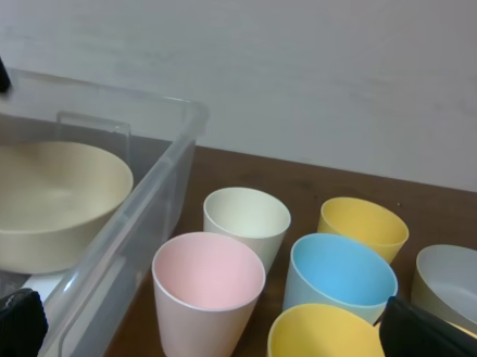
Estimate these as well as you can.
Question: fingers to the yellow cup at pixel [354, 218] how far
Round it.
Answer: About 12 inches

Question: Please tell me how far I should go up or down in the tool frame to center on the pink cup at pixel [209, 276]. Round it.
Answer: 4 inches down

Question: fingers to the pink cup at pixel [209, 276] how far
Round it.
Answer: About 8 inches

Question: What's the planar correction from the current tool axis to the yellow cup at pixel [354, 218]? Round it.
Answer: 6 inches to the right, 4 inches down

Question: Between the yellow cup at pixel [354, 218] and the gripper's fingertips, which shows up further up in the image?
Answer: The yellow cup at pixel [354, 218]

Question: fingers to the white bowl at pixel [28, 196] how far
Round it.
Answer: About 14 inches

